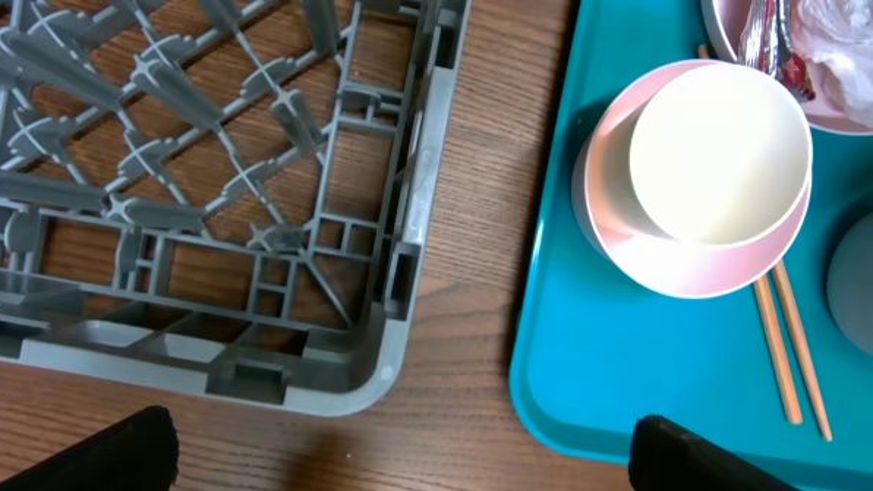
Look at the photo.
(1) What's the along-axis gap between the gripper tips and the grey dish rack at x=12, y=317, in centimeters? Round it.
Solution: 9 centimeters.
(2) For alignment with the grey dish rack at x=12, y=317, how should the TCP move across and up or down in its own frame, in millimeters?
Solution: Left 160 millimeters / down 32 millimeters.
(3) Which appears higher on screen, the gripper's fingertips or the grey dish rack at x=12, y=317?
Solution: The grey dish rack at x=12, y=317.
